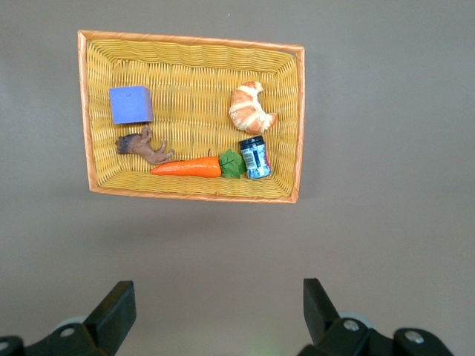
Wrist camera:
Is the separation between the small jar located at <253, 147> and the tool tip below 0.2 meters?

No

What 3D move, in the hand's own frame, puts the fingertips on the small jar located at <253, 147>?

You'd move 4.1 centimeters to the right, 7.4 centimeters up and 39.0 centimeters forward.

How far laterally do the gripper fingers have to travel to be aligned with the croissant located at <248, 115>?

3.1 centimeters to the right, approximately.

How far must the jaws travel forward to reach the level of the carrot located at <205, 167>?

Approx. 40.1 centimeters.

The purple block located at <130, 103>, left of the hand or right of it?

Pretty sure it's left.

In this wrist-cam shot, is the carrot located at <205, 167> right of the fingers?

No

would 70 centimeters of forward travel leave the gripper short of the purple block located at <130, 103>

No

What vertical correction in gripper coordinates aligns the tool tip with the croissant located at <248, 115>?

Move 13.4 centimeters up.

